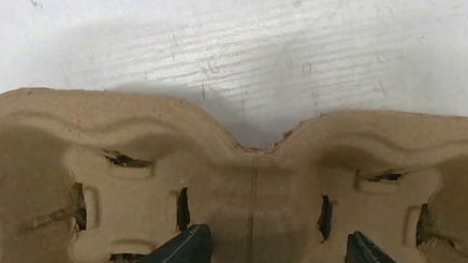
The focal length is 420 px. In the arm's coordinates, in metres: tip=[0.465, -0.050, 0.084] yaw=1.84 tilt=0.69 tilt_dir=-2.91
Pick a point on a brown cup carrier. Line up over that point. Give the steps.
Brown cup carrier: pixel (74, 181)
Where the gripper would land: (276, 236)
Offset right in the picture ≈ -0.087 m
Offset up in the picture ≈ 0.013 m
Picture right, in the arm's axes = (cos(yaw), sin(yaw)) = (cos(1.84), sin(1.84)) = (-0.266, 0.964)
Picture up, in the arm's axes = (-sin(yaw), cos(yaw)) = (-0.964, -0.266)
Move = offset right × picture right + offset up × picture up = -0.087 × (-0.266, 0.964) + 0.013 × (-0.964, -0.266) = (0.011, -0.087) m
Target = tip + move = (0.465, -0.050) + (0.011, -0.087) = (0.476, -0.137) m
Length of the move = √(0.011² + (-0.087)²) = 0.088 m
Lined up before moving (within 0.02 m)? 0.088 ≥ 0.02, so no
